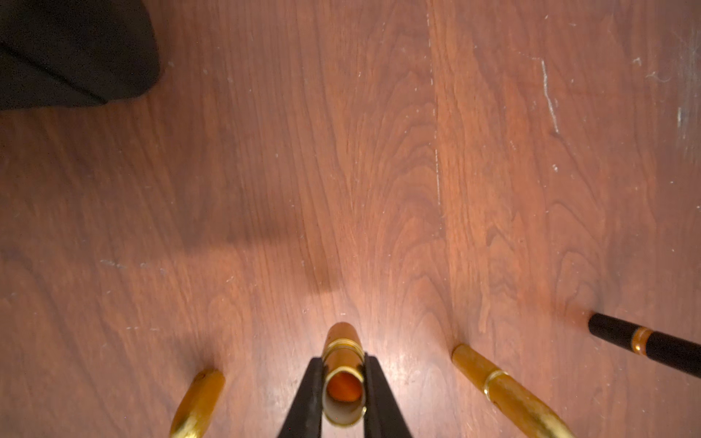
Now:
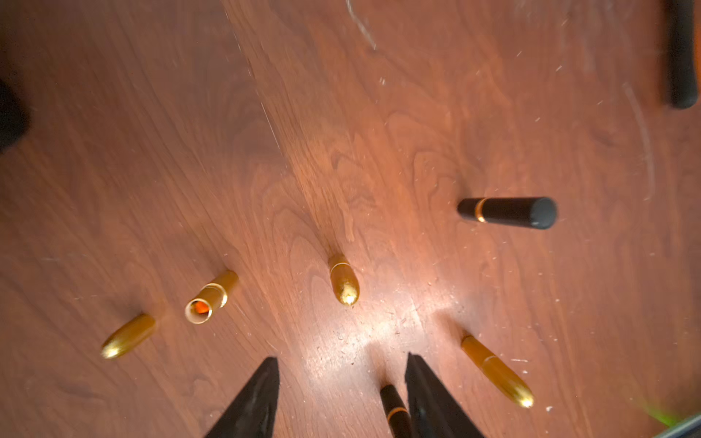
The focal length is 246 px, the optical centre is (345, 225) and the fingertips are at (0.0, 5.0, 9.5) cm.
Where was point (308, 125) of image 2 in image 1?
[475, 189]
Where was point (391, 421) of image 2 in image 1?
out of view
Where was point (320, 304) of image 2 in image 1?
[429, 400]
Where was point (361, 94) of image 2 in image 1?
[533, 174]
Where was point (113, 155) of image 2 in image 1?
[250, 152]
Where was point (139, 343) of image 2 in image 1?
[209, 422]
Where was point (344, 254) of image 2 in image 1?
[471, 344]
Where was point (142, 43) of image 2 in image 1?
[330, 36]
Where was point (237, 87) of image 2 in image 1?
[416, 124]
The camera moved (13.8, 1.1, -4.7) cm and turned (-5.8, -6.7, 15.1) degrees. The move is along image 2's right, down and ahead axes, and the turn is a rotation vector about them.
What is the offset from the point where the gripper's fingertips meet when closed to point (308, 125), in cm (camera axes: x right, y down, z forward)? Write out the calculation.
Same point in image 1: (475, 189)
Lens distortion: small
Corrected for the turn = (475, 189) rotated by (5.8, 6.7, -15.1) degrees = (499, 119)
Disparity in x = 499 - 308 = 191 px
Pixels from centre = 499 - 345 = 154 px
Depth = (focal length * move right - pixels from centre * move ahead) / disparity = (246 * 13.8 - 154 * (-4.7)) / 191 = (3394.8 - (-723.8)) / 191 = 4118.6 / 191 = 21.6 cm
Right of the camera ~ -3.2 cm
Down from the camera ~ -8.2 cm
From the fingertips = (right, down, depth) - fingertips = (-3.2, -8.2, 21.6) - (0.0, 5.0, 9.5) = (-3.2, -13.2, 12.1) cm
Would closing now pinch that exact spot? no
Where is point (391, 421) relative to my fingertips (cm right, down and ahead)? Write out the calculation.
Same point in image 1: out of view, so can't triangulate
Estimated depth ~ 21.6 cm
Right of the camera ~ 4.1 cm
Down from the camera ~ 16.1 cm
From the fingertips = (right, down, depth) - fingertips = (4.1, 16.1, 21.6) - (0.0, 5.0, 9.5) = (4.1, 11.1, 12.1) cm
Would closing now pinch that exact spot? no
